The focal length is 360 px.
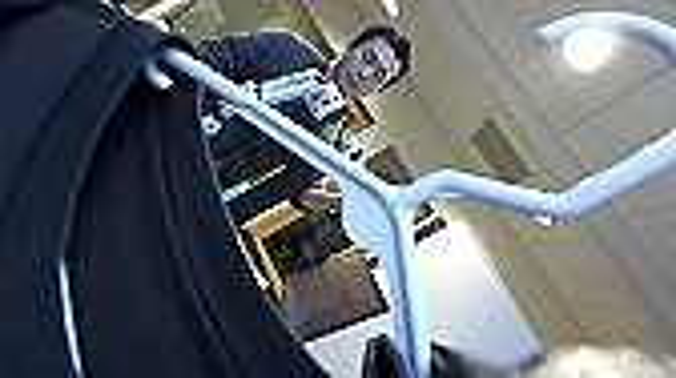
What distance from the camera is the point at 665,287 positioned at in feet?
7.625

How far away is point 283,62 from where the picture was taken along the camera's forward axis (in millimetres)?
1068

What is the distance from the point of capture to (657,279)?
233.1 centimetres

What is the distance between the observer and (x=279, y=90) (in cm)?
85.9

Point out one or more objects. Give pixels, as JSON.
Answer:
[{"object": "hanger", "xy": [303, 130]}, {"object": "dark cloth", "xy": [102, 223]}]

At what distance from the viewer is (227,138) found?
100.6cm
